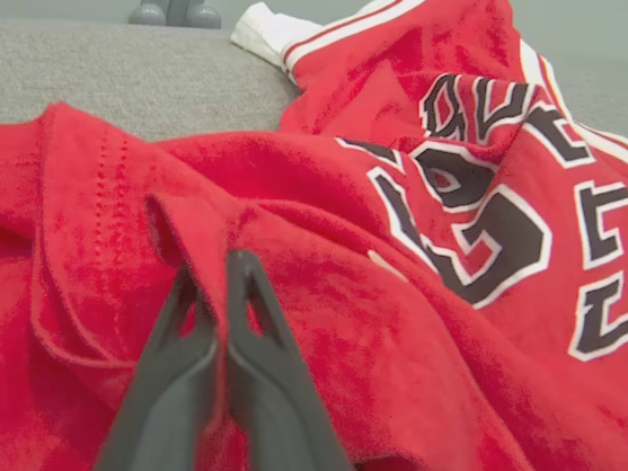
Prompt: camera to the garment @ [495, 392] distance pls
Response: 0.137 metres

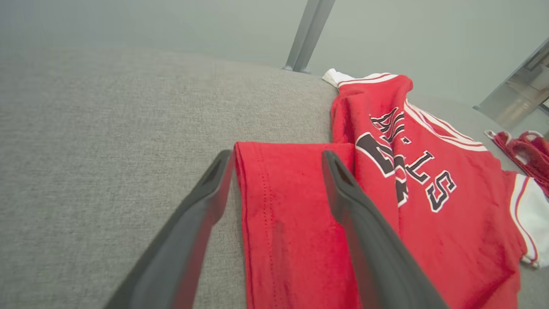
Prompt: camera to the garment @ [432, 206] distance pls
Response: 0.206 metres

